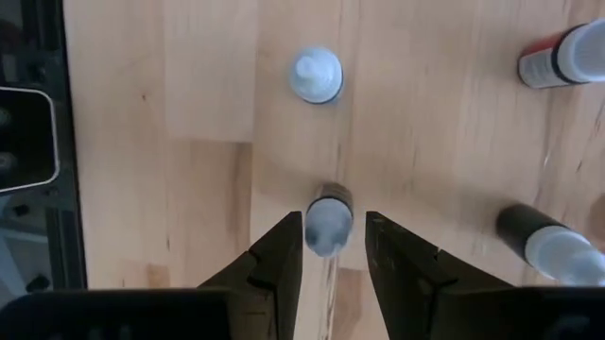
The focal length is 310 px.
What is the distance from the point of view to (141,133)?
0.149 meters

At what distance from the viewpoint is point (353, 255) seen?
0.145 m

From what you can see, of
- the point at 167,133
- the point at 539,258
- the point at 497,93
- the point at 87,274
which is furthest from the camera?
the point at 87,274

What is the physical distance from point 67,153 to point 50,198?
1.15 inches

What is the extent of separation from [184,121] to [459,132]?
123 mm

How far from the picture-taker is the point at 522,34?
0.386 feet

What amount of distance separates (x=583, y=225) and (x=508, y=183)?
0.117 ft

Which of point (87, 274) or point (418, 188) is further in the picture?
point (87, 274)

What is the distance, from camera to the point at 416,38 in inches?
4.86

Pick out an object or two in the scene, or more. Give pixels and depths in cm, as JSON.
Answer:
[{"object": "small white-capped bottle", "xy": [329, 222], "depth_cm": 10.8}]

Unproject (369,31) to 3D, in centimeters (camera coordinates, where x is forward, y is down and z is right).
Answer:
(12.5, -5.7, 2.5)

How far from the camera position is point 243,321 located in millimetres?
40

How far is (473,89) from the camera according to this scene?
0.124m

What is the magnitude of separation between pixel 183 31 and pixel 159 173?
0.068 meters

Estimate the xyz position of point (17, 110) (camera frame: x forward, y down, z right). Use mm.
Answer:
(127, -25, -121)

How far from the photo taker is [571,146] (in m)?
0.123

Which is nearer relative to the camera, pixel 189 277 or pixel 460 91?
pixel 460 91

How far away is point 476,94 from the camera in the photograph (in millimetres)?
124
